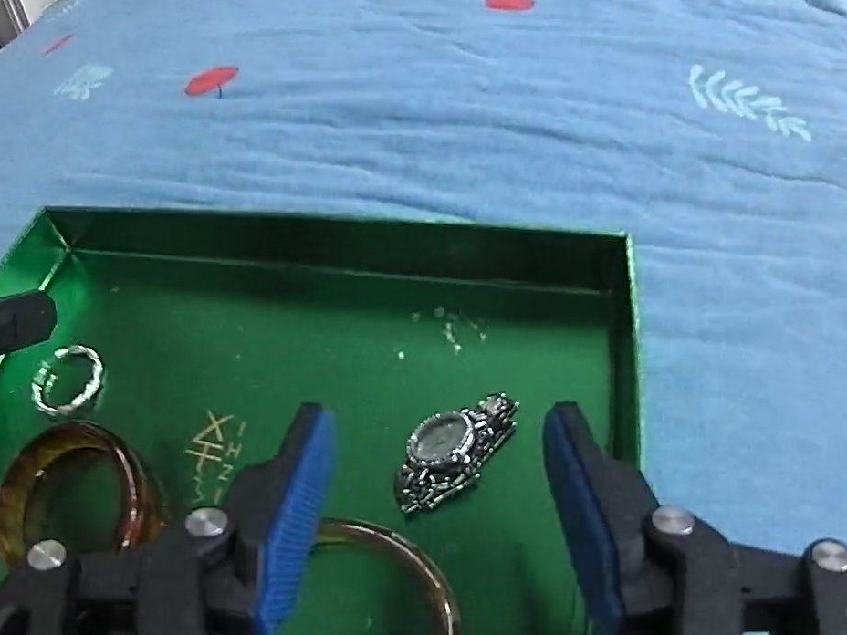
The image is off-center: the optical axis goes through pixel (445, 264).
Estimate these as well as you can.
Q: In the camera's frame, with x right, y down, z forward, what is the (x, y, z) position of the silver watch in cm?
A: (0.5, 5.8, 16.8)
